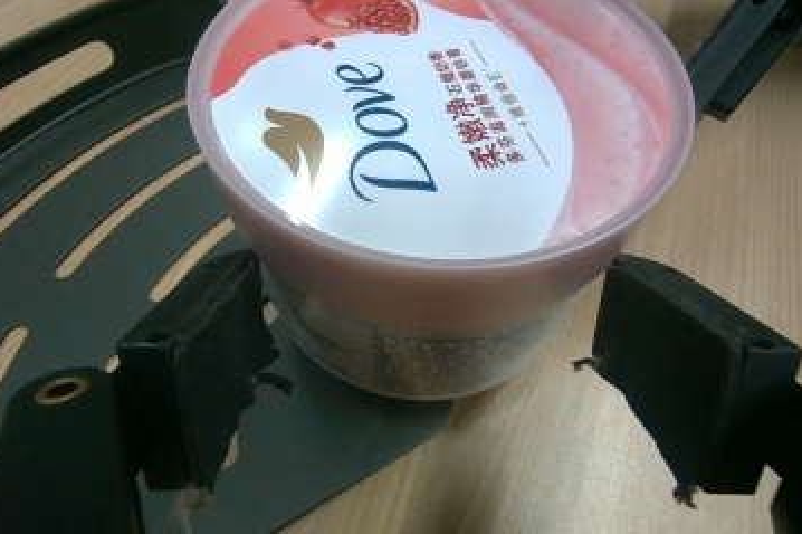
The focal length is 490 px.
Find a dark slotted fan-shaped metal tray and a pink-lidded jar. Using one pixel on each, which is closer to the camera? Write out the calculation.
Dark slotted fan-shaped metal tray: at (68, 217), depth: about 19.3 cm
Pink-lidded jar: at (443, 137), depth: about 7.6 cm
Depths: 7.6 < 19.3
Answer: pink-lidded jar
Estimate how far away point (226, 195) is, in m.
0.08
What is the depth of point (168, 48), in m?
0.23
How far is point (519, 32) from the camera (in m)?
0.09
